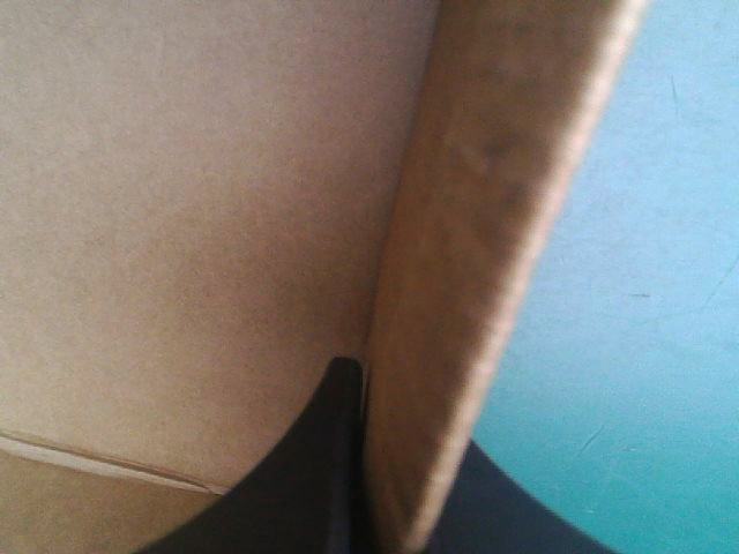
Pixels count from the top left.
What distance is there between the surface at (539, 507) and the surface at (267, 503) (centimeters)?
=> 3.3 cm
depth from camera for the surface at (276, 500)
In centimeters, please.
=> 7.0 cm
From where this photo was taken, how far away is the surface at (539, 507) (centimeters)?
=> 7.0 cm
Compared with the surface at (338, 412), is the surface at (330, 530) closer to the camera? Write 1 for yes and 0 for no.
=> 1
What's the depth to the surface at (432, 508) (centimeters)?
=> 6.9 cm
